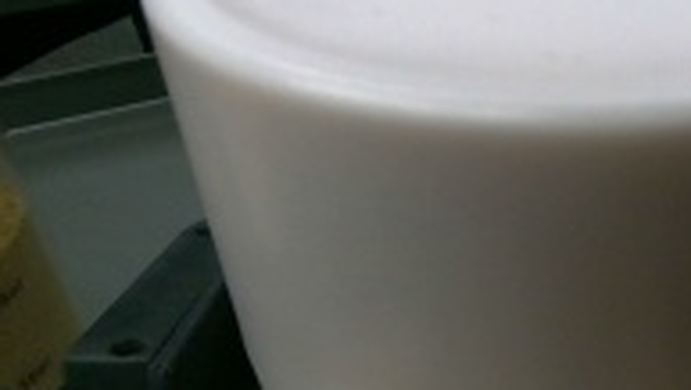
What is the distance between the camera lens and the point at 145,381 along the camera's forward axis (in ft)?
0.24

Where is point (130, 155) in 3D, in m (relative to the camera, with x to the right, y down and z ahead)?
(-0.084, -0.016, 0.327)

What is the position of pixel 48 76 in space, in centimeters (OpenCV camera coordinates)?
(-12.5, -5.1, 35.6)

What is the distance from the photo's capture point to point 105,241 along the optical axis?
289mm

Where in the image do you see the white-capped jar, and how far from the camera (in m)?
(571, 212), 0.046 m

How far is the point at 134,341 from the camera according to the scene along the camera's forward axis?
0.07 meters

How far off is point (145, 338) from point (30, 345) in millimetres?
136

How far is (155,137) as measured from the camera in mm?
335

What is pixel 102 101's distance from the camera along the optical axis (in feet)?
1.18

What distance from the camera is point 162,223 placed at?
0.951 ft

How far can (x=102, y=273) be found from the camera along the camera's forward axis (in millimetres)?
275

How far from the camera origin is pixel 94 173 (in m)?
0.32
